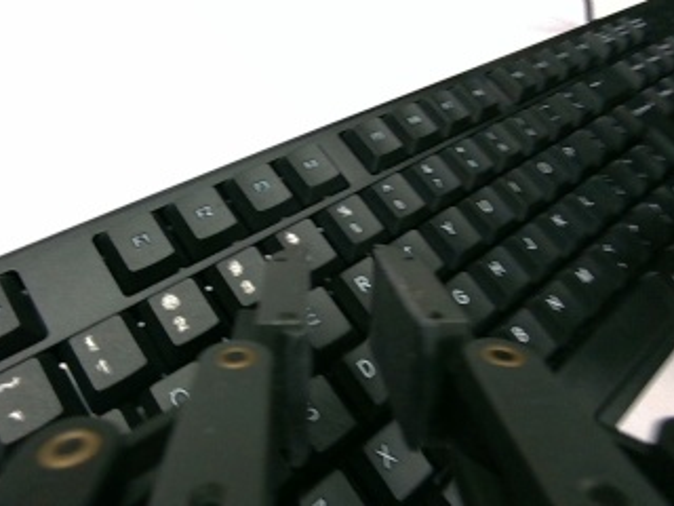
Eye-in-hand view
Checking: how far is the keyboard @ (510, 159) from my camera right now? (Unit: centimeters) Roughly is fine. Roughly 17 centimetres.
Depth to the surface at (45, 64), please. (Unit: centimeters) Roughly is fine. I'd estimate 16 centimetres.
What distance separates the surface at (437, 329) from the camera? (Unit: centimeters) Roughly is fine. Estimated at 7 centimetres.
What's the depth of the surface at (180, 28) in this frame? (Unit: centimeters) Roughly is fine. I'd estimate 19 centimetres.
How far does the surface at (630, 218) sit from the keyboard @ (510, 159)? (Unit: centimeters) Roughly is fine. My estimate is 5 centimetres.
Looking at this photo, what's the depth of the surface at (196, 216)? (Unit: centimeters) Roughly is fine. It's 12 centimetres away.
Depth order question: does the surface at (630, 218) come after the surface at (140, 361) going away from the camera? yes
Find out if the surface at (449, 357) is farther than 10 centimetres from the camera no
